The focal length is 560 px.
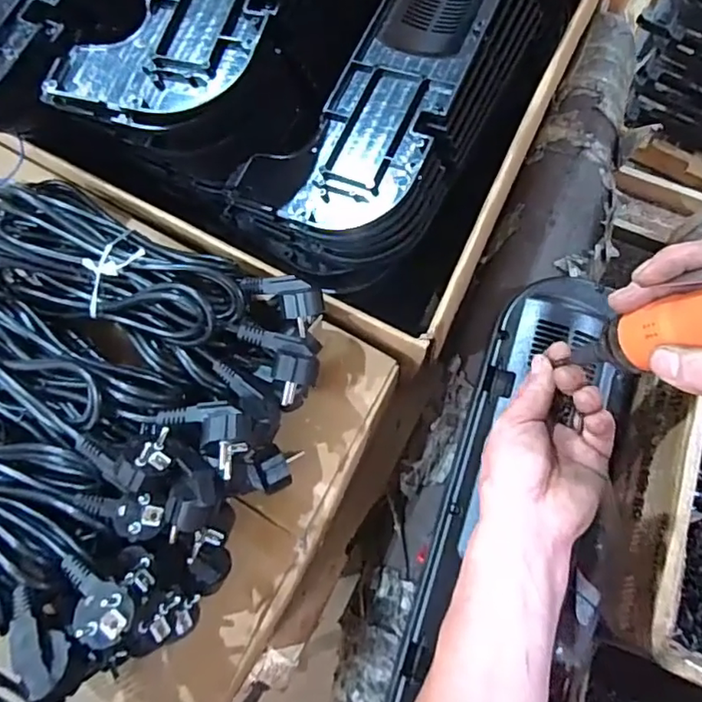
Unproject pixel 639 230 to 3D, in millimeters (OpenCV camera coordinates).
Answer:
(433, -186, 803)

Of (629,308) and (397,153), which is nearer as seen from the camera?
(629,308)

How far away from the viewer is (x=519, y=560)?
405 mm

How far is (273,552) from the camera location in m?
0.506

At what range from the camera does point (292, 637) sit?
0.728 meters

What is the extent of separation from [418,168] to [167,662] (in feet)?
1.468

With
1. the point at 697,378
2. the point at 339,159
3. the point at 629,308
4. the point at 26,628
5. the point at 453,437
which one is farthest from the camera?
the point at 453,437

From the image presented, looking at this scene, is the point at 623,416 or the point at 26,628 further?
the point at 623,416

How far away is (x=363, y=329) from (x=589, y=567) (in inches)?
15.28

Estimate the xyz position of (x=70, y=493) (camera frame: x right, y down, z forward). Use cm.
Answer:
(-20.9, 10.0, 45.9)

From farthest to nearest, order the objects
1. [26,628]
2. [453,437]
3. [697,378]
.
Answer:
[453,437] → [26,628] → [697,378]

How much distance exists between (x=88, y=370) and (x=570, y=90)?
0.594 meters

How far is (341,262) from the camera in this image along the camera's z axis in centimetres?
54.0

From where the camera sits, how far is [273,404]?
0.470m

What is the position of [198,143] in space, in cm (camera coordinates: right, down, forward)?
(-13.6, -18.9, 48.7)

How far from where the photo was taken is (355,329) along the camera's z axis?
0.514 m

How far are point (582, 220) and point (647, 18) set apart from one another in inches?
36.91

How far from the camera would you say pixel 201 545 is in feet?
1.502

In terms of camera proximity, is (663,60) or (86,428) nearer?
(86,428)

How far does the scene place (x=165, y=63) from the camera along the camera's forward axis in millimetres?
454

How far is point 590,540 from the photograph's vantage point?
2.188ft

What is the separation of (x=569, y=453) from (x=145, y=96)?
17.60 inches

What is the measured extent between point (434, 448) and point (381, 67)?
0.371 m
